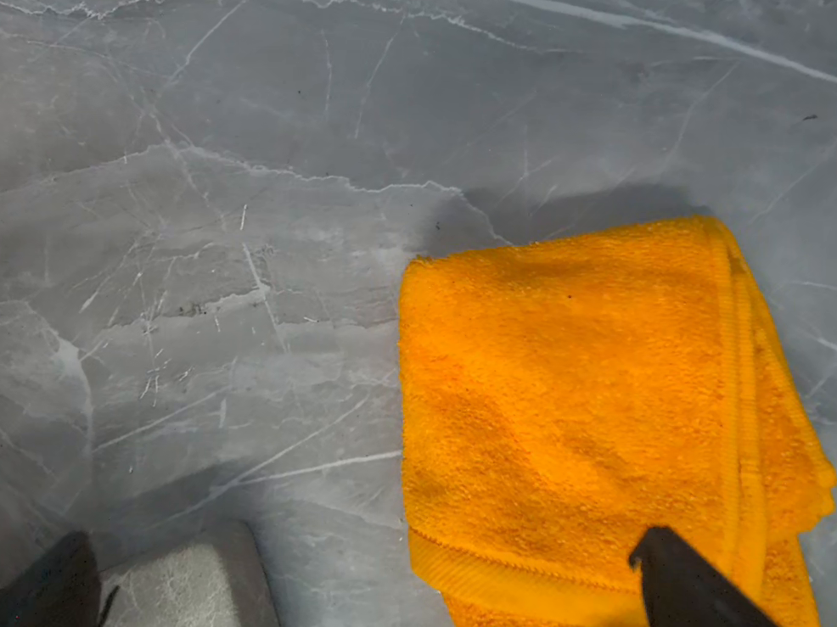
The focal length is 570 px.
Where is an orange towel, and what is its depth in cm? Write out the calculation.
Location: (570, 403)
Opposite edges: (408, 529), (831, 464)
Size in pixels = sqrt((831 - 408)**2 + (529 - 464)**2) = 428 px
Physical size ~ 14.5 cm
Distance = focal length * physical size / size in pixels = 570 * 14.5 / 428 = 19.3 cm
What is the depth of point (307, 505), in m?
0.243
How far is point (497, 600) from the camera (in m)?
0.195
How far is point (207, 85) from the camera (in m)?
0.287
